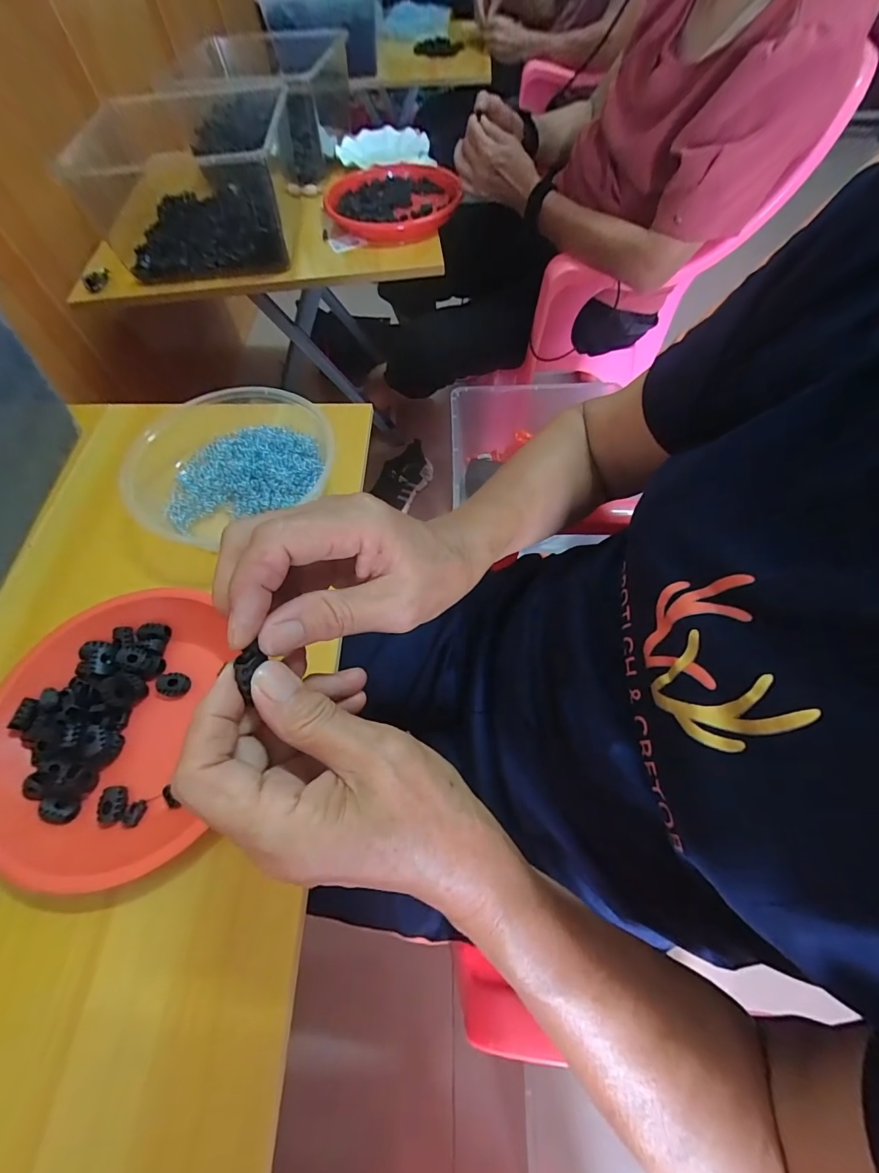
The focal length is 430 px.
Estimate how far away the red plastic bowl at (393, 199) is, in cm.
78.3
